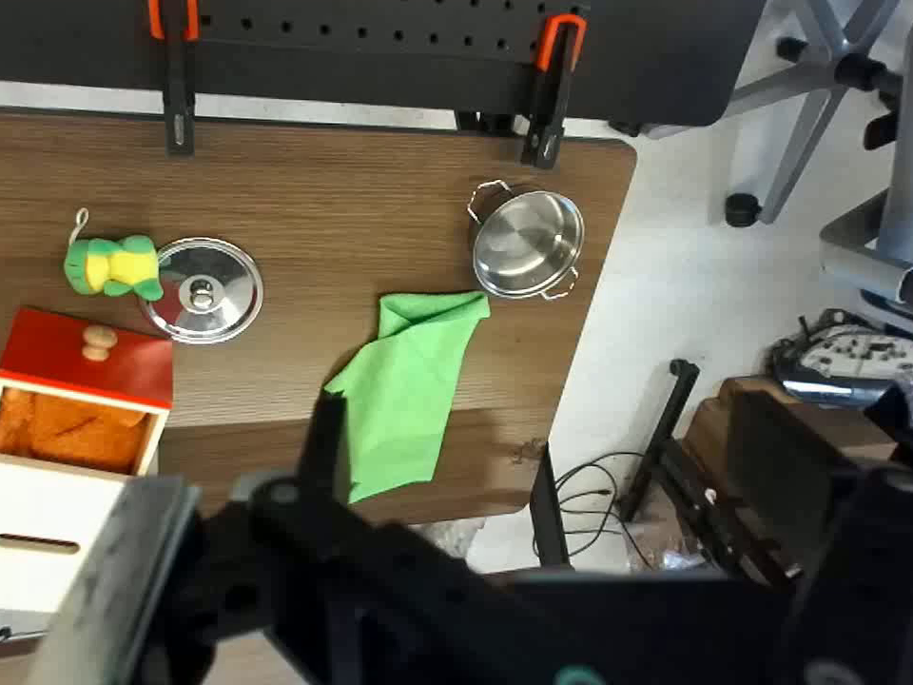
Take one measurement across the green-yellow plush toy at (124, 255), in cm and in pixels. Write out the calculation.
True size ~ 6.0 cm
Edges: (67, 250), (156, 258)
Apparent size = sqrt((156 - 67)**2 + (258 - 250)**2) = 89 px
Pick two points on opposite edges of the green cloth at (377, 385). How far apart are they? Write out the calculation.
True size ~ 11.5 cm
Edges: (336, 371), (451, 411)
Apparent size = sqrt((451 - 336)**2 + (411 - 371)**2) = 122 px
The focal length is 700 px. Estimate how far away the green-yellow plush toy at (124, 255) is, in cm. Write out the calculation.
Depth = focal length * true size / apparent size = 700 * 6.0 / 89 = 47.2 cm
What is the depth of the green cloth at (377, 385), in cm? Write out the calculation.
Depth = focal length * true size / apparent size = 700 * 11.5 / 122 = 66.0 cm
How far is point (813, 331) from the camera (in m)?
1.640
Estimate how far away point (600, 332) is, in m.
1.505
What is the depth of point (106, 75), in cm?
45.0
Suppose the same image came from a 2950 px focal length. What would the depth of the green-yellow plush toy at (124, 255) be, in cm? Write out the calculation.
Depth = focal length * true size / apparent size = 2950 * 6.0 / 89 = 198.9 cm
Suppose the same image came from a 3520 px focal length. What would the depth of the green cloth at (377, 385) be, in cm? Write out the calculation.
Depth = focal length * true size / apparent size = 3520 * 11.5 / 122 = 331.8 cm
